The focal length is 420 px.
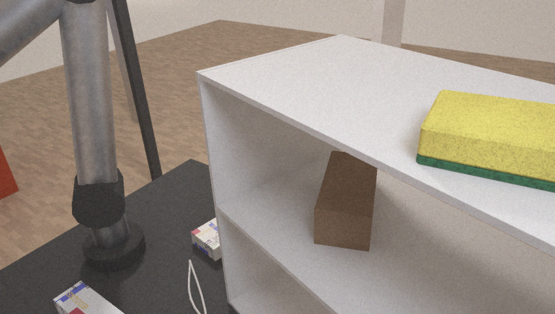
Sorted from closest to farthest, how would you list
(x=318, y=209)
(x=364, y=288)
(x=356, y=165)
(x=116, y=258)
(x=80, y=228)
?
(x=364, y=288) < (x=318, y=209) < (x=356, y=165) < (x=116, y=258) < (x=80, y=228)

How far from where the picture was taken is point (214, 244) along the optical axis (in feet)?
2.310

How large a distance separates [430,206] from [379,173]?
9.3 cm

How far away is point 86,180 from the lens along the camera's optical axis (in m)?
0.628

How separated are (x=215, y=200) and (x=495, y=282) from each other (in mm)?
324

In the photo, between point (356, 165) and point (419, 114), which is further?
point (356, 165)

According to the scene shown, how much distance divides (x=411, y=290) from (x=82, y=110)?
475 millimetres

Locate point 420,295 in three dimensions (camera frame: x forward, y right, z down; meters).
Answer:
(0.400, 0.137, 0.133)

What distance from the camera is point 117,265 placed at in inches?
27.08

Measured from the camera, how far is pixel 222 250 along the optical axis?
1.883ft

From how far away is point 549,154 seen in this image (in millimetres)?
230

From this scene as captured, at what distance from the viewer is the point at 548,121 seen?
25.6cm

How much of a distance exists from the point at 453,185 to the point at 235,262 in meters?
0.411

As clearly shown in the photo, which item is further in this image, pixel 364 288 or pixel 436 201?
pixel 436 201

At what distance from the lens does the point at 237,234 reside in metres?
0.581

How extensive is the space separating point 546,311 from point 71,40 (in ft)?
1.985

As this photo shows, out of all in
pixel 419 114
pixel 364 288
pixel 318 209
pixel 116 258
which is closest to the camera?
pixel 419 114

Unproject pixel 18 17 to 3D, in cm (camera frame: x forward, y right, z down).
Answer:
(49.6, -30.7, -16.6)

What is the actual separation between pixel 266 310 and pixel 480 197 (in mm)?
442

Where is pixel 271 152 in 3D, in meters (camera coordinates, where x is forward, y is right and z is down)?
(0.561, -0.007, -0.007)

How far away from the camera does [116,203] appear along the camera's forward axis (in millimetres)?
644

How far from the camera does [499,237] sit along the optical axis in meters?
0.467

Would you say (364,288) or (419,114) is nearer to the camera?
(419,114)
